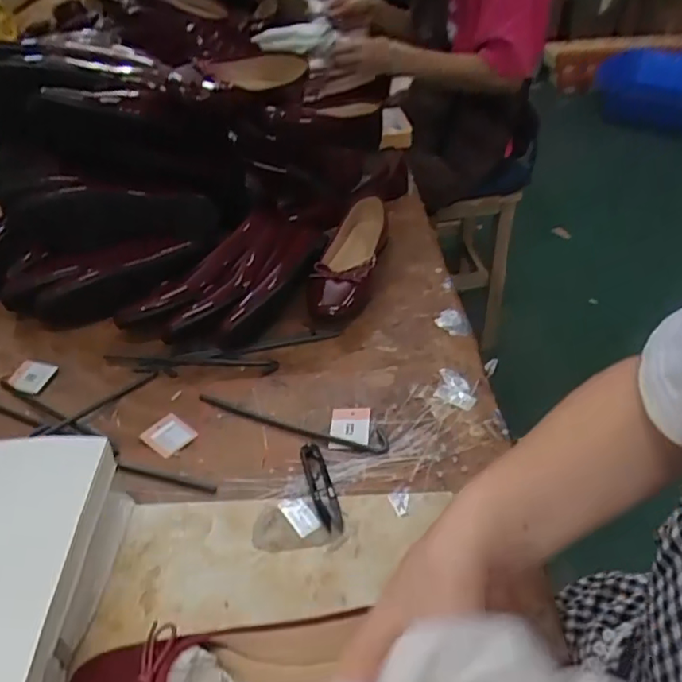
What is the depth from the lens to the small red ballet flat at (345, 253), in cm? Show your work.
Edges: (365, 197), (330, 320)
Actual span across the view: about 17.2 cm
Apparent span = sqrt((365 - 330)^2 + (320 - 197)^2) = 128 px
Focal length: about 590 px
Distance = focal length * actual span / apparent span = 590 * 17.2 / 128 = 79.3 cm
